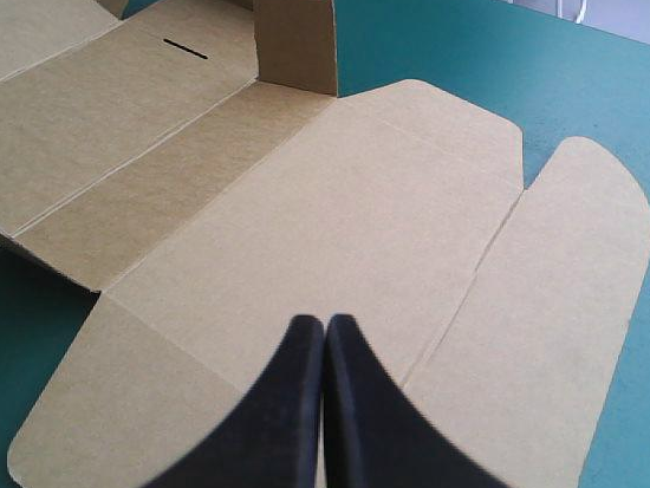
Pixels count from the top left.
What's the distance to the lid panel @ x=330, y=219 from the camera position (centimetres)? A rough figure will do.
44 cm
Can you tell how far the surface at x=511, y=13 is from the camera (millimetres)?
719 mm
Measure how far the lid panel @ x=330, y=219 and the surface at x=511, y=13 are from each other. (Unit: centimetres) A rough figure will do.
45 cm
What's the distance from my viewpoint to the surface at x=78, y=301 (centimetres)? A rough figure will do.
37 cm
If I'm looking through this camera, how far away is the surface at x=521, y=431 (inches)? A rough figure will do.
13 in
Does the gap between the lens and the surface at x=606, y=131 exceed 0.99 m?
no
